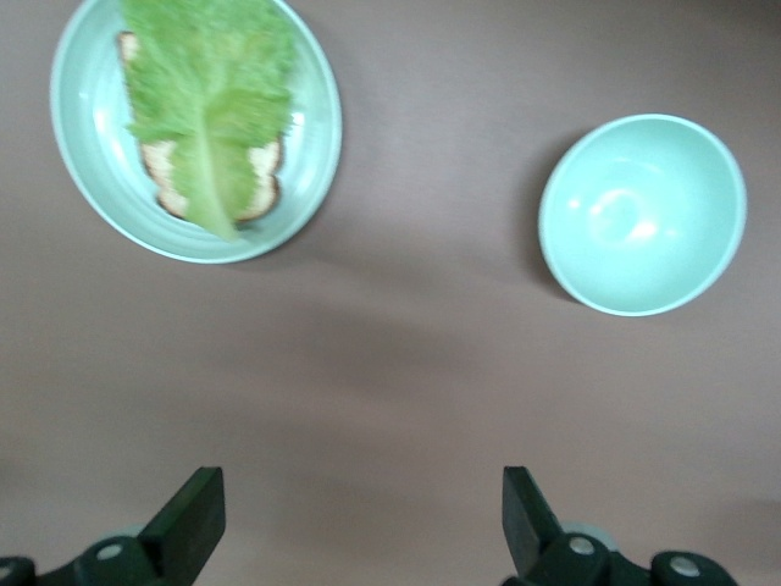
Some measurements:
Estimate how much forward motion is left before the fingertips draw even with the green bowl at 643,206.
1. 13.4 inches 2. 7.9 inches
2.
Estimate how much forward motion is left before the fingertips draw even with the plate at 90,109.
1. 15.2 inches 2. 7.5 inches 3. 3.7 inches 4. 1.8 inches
2.
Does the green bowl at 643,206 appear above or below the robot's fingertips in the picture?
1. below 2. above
2.
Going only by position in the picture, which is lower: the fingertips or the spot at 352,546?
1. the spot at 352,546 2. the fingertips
1.
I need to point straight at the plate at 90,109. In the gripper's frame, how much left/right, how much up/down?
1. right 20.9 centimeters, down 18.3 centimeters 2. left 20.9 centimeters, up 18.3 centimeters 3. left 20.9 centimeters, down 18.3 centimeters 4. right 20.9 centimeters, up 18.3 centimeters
2.
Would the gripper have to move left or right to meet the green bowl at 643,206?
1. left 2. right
2.
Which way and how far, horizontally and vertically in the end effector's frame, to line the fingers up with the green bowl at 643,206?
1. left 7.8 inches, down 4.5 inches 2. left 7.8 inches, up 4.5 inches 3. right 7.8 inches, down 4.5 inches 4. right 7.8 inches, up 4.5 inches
4.
